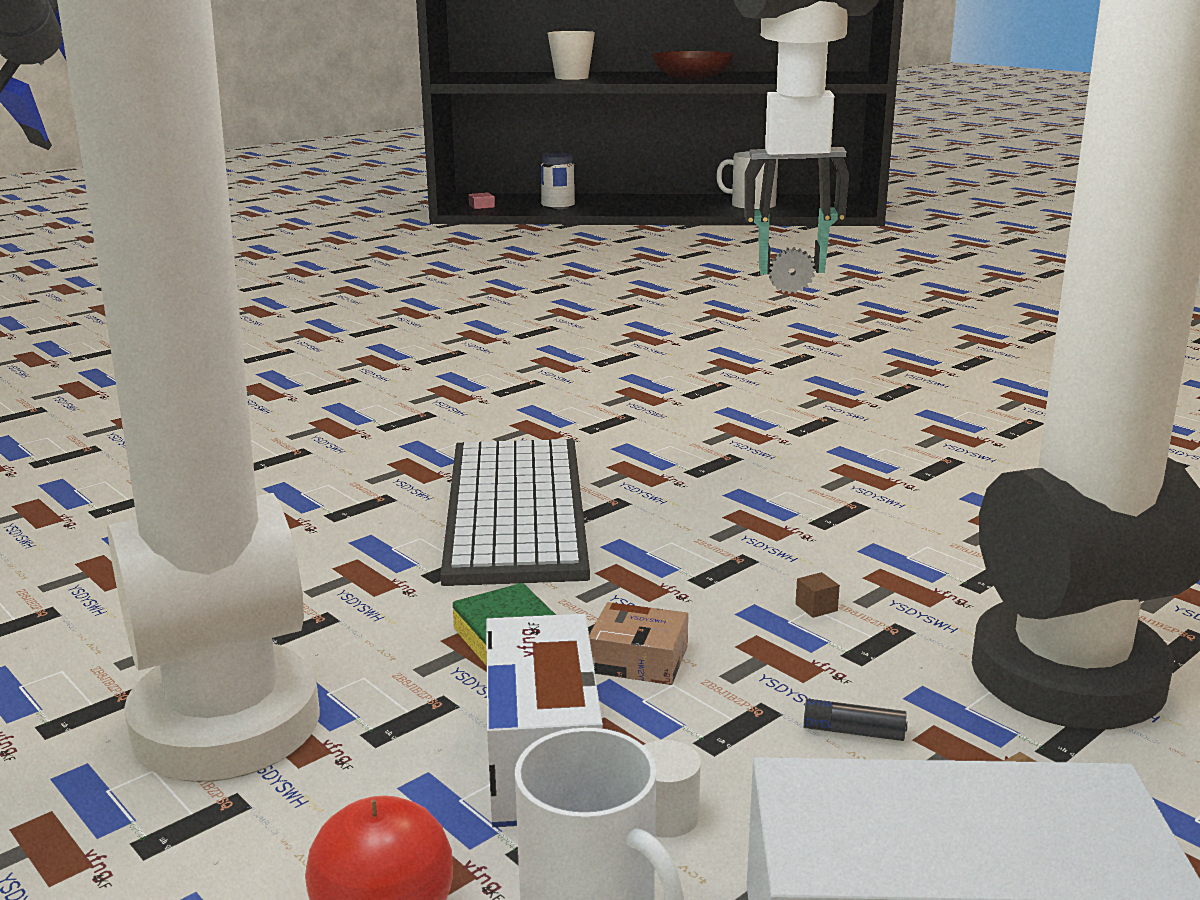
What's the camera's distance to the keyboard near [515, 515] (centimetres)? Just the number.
116.8

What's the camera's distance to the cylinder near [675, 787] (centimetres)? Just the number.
75.5

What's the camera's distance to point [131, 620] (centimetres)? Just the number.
76.8

